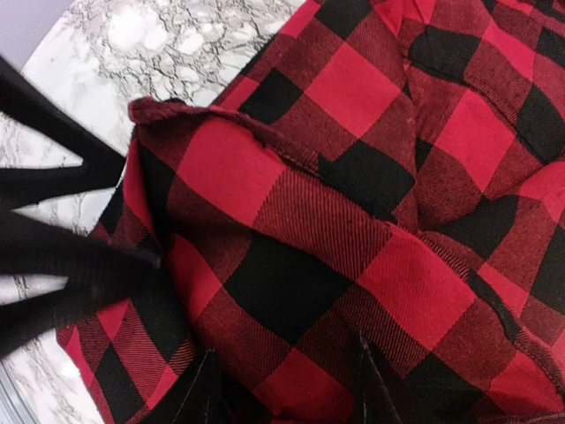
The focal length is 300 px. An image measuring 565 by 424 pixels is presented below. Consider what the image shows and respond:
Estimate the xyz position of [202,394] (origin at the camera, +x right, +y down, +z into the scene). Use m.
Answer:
(-0.020, 0.050, 0.070)

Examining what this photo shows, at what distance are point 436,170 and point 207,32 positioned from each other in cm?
19.0

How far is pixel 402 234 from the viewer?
3.36 inches

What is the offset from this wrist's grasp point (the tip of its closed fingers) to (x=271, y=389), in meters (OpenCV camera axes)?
(-0.003, 0.024, 0.019)

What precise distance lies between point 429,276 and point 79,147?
12.5cm

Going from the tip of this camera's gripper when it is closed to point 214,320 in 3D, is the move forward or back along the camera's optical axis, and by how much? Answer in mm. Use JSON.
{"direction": "forward", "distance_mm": 27}

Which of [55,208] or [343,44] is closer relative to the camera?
[343,44]

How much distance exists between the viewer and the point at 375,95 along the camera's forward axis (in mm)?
142

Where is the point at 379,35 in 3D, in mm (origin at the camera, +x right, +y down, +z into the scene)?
(53, -88, 131)

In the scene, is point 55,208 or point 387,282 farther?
point 55,208

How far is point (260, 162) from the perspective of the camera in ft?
0.321

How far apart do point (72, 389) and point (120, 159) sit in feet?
0.677

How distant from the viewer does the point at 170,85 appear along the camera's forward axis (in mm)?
201

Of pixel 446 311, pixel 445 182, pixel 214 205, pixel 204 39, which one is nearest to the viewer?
pixel 446 311

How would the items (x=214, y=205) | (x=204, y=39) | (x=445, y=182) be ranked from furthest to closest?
(x=204, y=39) → (x=445, y=182) → (x=214, y=205)

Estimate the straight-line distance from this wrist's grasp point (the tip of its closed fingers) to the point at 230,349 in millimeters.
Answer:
32

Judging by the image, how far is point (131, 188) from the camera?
0.396 feet

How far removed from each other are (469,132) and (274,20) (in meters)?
0.151

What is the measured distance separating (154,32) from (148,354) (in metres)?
0.248

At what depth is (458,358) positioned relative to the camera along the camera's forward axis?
0.288 ft

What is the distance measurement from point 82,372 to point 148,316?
0.338ft

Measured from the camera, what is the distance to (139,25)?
23.1 centimetres

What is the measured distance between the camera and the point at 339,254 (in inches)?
3.69

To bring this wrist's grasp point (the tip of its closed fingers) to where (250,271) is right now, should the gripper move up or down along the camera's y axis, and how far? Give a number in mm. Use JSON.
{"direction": "up", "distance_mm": 28}

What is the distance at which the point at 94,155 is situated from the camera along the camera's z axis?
0.096 meters

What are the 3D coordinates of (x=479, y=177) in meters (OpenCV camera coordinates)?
(0.106, -0.017, 0.133)
